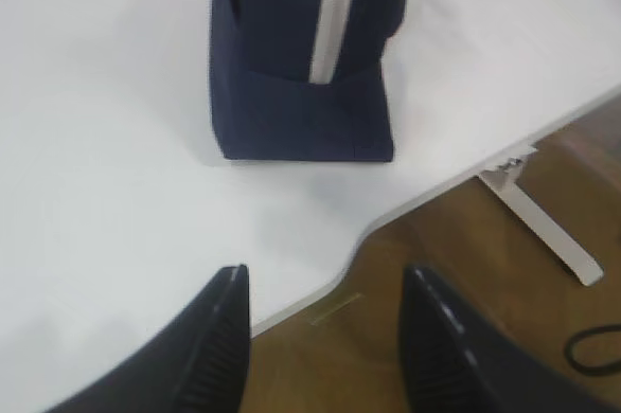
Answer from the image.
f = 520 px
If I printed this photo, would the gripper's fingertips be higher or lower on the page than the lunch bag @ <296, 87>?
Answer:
Lower.
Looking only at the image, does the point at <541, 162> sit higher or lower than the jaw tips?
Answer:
Higher.
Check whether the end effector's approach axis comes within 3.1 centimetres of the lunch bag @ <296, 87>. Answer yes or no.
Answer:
Yes.
